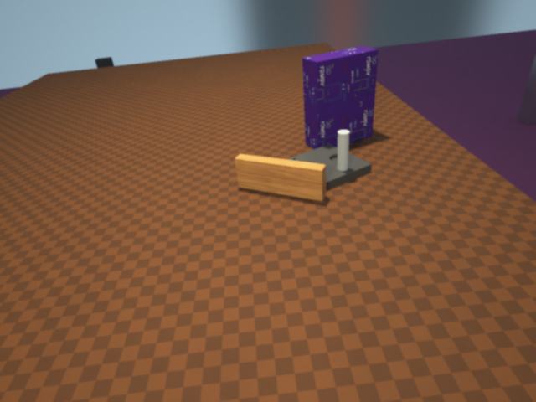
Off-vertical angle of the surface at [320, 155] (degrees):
90
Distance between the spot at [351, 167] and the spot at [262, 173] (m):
0.119
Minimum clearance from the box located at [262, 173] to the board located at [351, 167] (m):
0.007
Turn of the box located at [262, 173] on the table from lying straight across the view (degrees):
26
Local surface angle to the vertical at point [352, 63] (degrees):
0
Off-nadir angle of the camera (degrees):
58
